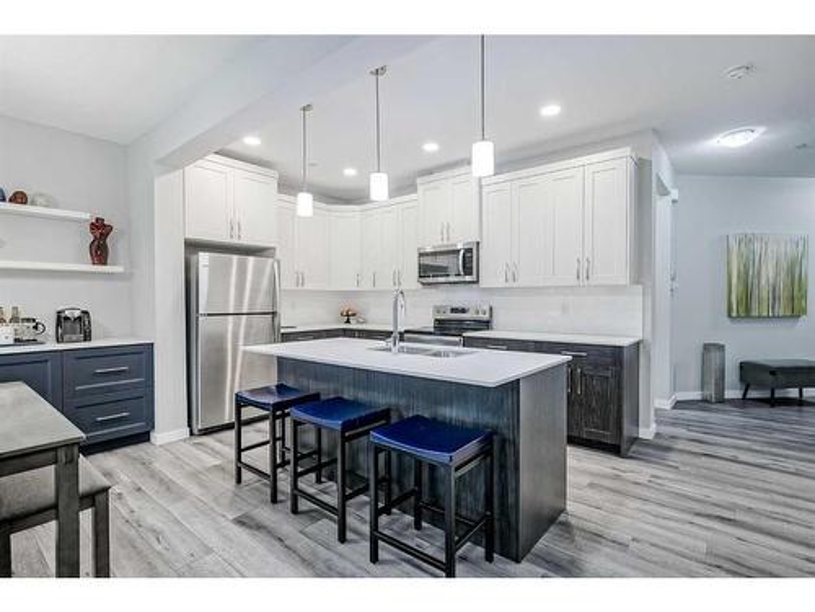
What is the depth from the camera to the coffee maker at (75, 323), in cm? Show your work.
Edges: (55, 325), (91, 325)
Physical size across the line of sight ~ 30.5 cm
Apparent size = 91 - 55 = 36 px
Focal length ~ 430 px
Distance = focal length * physical size / apparent size = 430 * 30.5 / 36 = 364.3 cm
